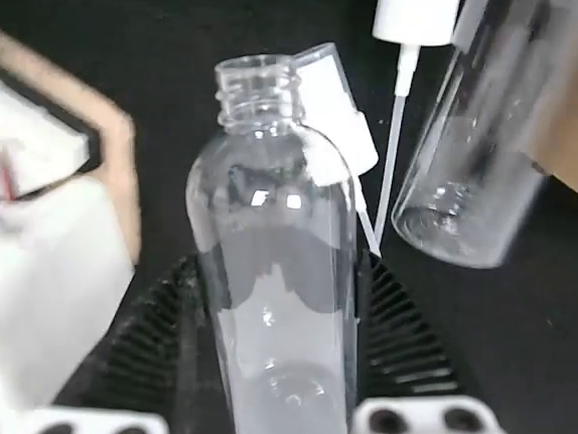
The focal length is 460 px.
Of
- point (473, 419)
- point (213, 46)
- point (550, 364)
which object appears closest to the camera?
point (473, 419)

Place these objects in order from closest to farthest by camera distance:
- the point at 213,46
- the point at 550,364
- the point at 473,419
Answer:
the point at 473,419 → the point at 213,46 → the point at 550,364

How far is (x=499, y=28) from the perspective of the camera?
130 millimetres

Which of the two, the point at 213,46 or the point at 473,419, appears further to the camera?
the point at 213,46

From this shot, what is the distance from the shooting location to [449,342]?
0.313ft

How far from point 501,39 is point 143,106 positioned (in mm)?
118

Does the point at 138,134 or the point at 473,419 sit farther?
the point at 138,134

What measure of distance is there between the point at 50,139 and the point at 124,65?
3.8cm

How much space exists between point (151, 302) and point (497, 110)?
0.380 ft

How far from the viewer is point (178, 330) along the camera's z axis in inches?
4.06

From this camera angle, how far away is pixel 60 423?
0.077m

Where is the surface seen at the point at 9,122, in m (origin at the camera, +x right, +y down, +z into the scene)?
(-0.097, -0.033, 0.159)

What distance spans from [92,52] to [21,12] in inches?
0.95

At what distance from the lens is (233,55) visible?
157mm

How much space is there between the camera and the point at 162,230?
0.187 metres

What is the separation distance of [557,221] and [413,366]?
14.0 centimetres

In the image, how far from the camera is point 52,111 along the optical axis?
162 millimetres

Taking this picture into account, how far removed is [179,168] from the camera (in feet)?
0.575

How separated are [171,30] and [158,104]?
1.01 inches

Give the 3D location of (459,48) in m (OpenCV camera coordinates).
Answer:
(0.052, -0.051, 0.139)

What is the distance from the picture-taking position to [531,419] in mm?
258

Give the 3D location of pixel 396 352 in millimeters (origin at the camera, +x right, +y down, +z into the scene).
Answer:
(22, 28, 95)

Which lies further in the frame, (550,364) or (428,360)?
(550,364)
